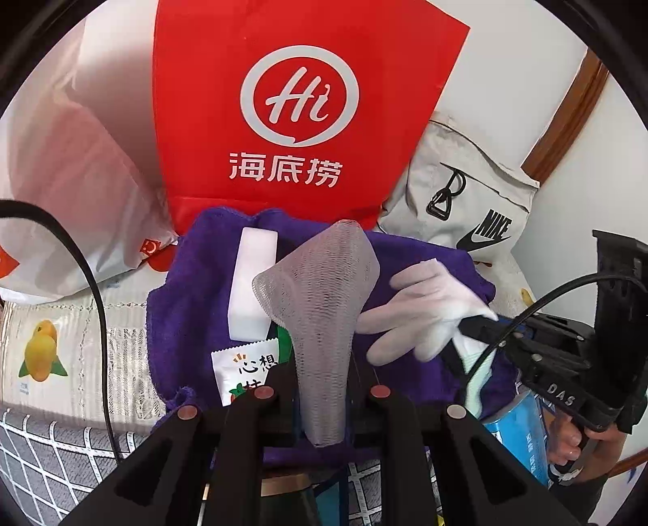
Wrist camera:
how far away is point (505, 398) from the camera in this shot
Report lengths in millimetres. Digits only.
184
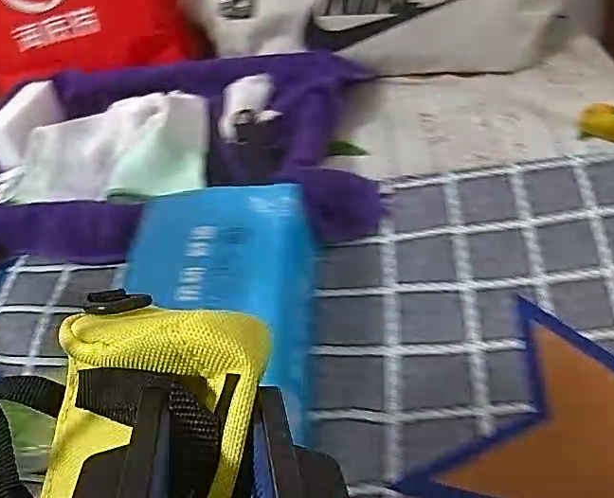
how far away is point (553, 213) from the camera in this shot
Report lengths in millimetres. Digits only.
325
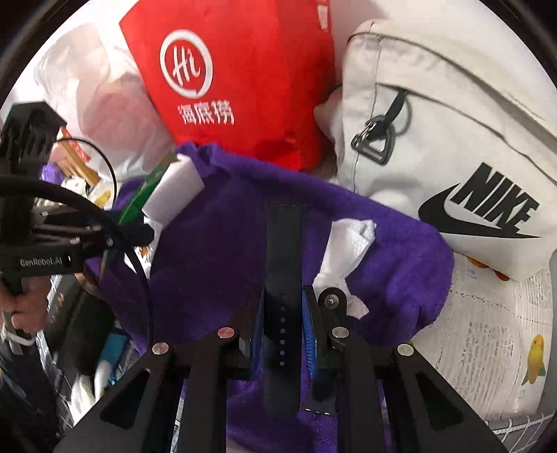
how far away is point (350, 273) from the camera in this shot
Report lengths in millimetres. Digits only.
167
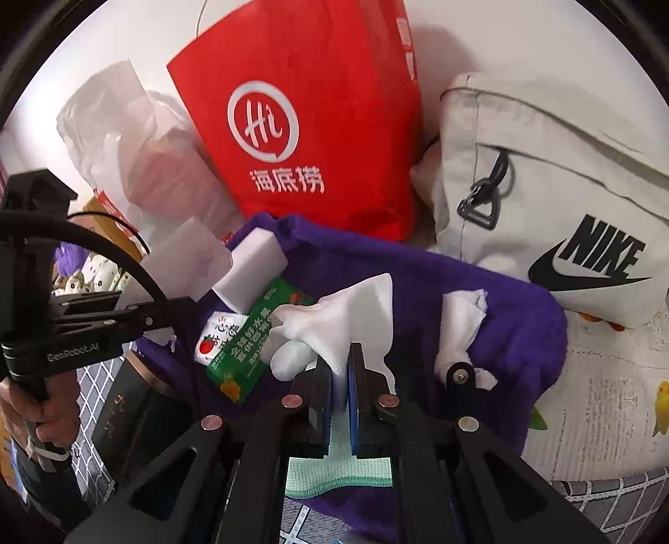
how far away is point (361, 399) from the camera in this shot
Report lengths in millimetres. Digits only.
81
